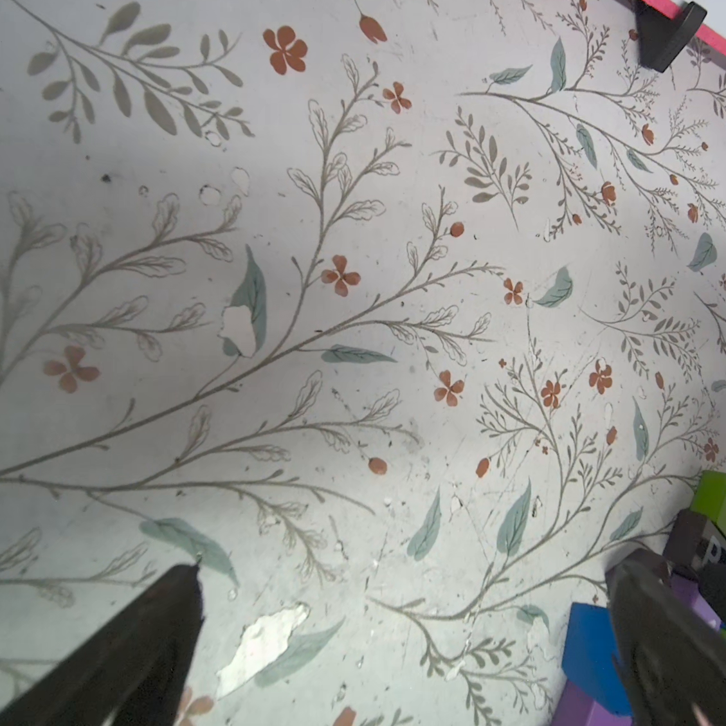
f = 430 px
- Determine whether the green block near column 723, row 502 is positioned to the right of the gripper in the frame.
- Yes.
- Compute the distance along the gripper's forward axis from the finger tips to the green block near column 723, row 502. Report lengths in millimetres. No need to be exact.
- 116 mm.
